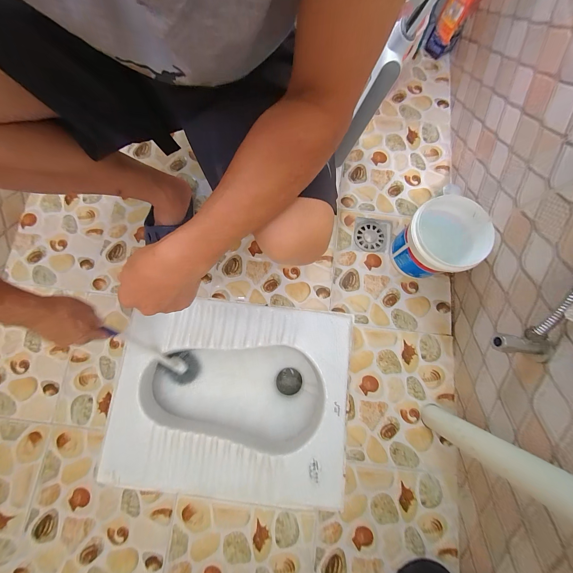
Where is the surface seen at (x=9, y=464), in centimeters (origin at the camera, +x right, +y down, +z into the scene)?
(-59.7, 38.4, 51.9)

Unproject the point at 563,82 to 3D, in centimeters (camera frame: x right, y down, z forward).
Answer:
(46.2, -33.9, 40.2)

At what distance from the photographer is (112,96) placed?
33.7 cm

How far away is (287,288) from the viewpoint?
0.602 metres

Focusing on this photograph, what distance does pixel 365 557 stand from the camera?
0.494 metres

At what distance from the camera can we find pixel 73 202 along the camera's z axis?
63.2cm

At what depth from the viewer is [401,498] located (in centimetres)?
51.8

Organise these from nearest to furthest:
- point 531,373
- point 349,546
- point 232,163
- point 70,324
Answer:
1. point 232,163
2. point 70,324
3. point 531,373
4. point 349,546

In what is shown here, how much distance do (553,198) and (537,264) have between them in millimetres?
108

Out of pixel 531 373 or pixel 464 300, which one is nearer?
pixel 531 373

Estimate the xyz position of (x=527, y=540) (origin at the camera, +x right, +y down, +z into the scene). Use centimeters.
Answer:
(37.8, 40.0, 37.9)

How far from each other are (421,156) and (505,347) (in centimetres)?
55.2

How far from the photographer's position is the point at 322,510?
51.2cm

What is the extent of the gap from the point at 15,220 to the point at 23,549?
729 mm

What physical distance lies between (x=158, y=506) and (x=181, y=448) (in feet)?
0.380

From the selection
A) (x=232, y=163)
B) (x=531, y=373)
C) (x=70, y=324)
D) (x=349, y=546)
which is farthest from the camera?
(x=349, y=546)

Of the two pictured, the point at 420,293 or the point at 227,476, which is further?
the point at 420,293

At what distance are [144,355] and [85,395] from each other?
0.508 feet

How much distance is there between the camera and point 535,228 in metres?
0.415

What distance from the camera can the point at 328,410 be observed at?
54.8 cm

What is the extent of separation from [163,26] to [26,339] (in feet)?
2.363

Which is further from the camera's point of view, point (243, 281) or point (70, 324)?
point (243, 281)

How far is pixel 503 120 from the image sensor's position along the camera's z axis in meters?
0.511
